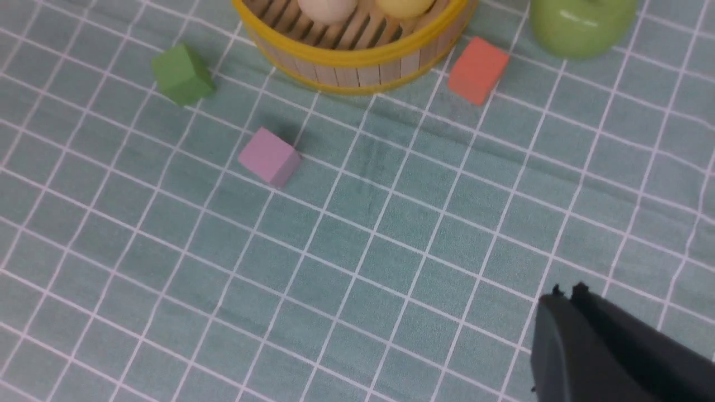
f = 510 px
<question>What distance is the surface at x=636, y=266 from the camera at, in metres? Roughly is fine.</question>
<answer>The depth of the surface at x=636, y=266 is 0.42m.</answer>
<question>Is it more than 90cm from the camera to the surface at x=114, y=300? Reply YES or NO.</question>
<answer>NO</answer>
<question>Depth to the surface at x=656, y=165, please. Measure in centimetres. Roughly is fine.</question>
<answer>The estimated depth of the surface at x=656, y=165 from the camera is 43cm.</answer>
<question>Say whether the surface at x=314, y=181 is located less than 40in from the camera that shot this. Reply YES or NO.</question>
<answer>YES</answer>
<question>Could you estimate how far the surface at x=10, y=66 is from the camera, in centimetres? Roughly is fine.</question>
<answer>The surface at x=10, y=66 lies at roughly 53cm from the camera.</answer>
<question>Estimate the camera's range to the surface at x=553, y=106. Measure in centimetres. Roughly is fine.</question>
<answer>In this image, the depth of the surface at x=553, y=106 is roughly 45cm.</answer>
